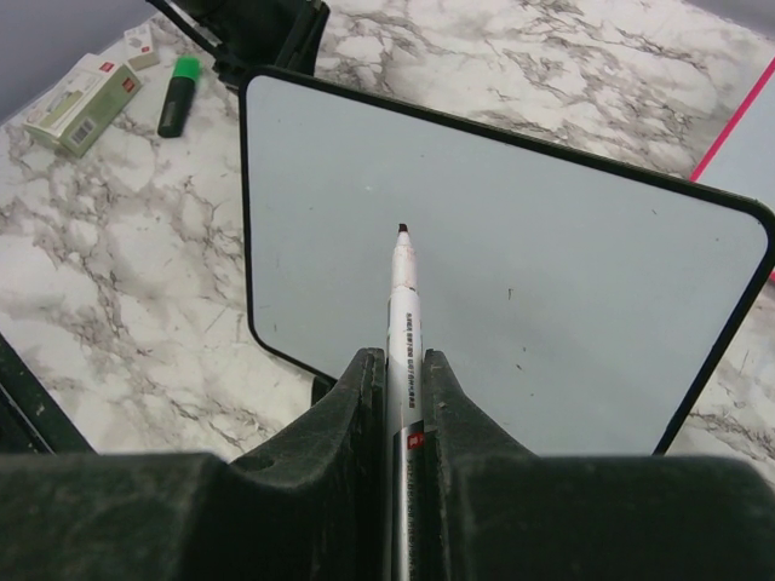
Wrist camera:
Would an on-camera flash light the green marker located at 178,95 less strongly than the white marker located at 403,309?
yes
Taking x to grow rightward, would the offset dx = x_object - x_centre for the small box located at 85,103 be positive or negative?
negative
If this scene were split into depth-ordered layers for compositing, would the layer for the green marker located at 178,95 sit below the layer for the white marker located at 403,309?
yes
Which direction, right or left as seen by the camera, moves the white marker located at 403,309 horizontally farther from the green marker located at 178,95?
right
